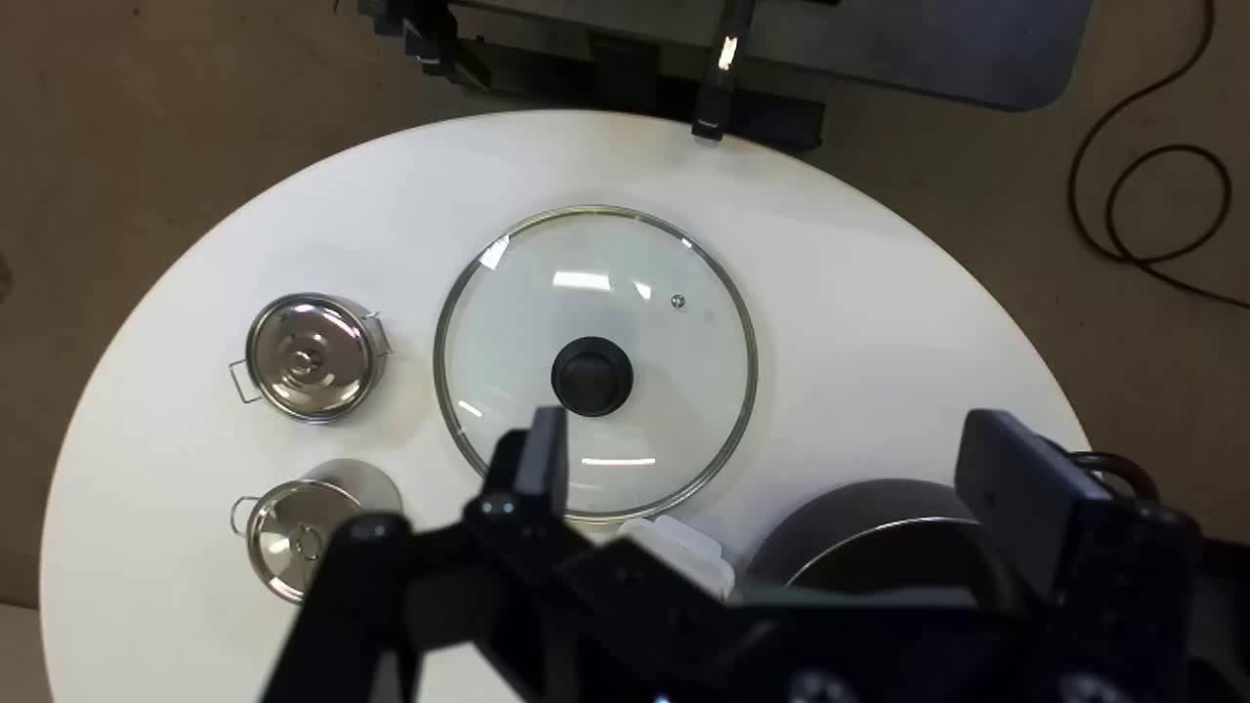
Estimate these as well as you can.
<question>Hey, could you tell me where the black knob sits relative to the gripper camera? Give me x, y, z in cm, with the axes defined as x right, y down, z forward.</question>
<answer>(-2.3, 1.0, 49.6)</answer>
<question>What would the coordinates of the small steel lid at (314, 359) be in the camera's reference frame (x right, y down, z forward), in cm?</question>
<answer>(-22.9, 0.4, 53.0)</answer>
